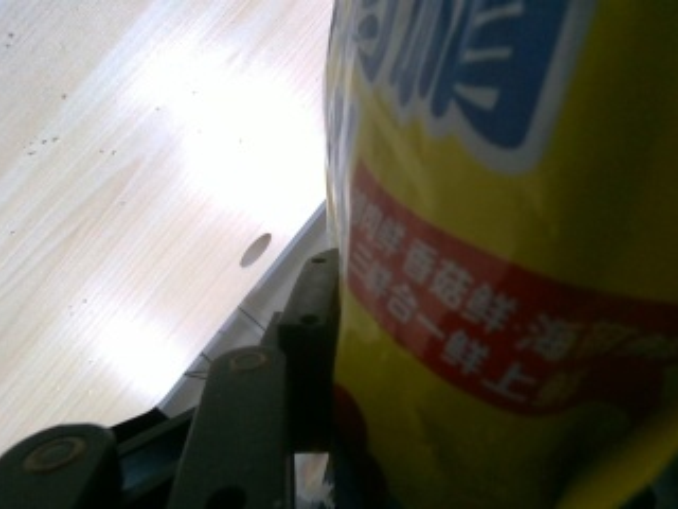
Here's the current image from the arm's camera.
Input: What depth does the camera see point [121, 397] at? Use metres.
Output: 0.550
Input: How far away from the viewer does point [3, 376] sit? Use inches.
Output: 13.2
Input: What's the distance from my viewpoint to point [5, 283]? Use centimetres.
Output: 27.6
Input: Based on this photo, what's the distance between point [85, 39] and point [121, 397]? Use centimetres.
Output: 44.9
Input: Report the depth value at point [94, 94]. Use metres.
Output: 0.232
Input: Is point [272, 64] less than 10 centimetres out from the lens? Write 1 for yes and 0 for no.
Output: 0
